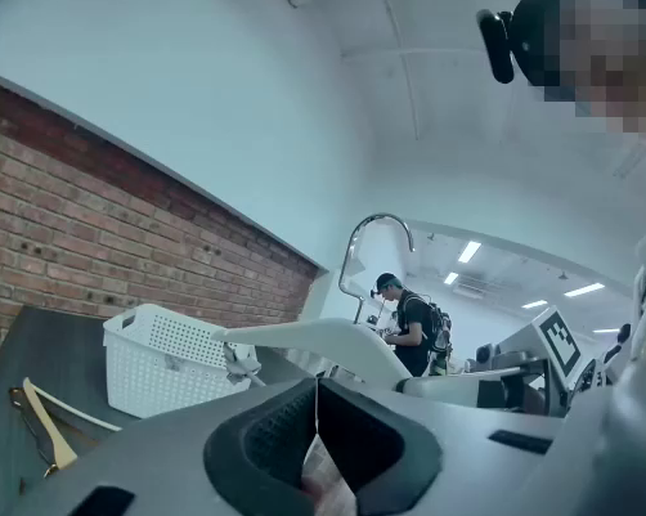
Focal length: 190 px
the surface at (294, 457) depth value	0.06 m
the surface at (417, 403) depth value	0.06 m
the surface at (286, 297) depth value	1.59 m
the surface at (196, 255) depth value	0.89 m
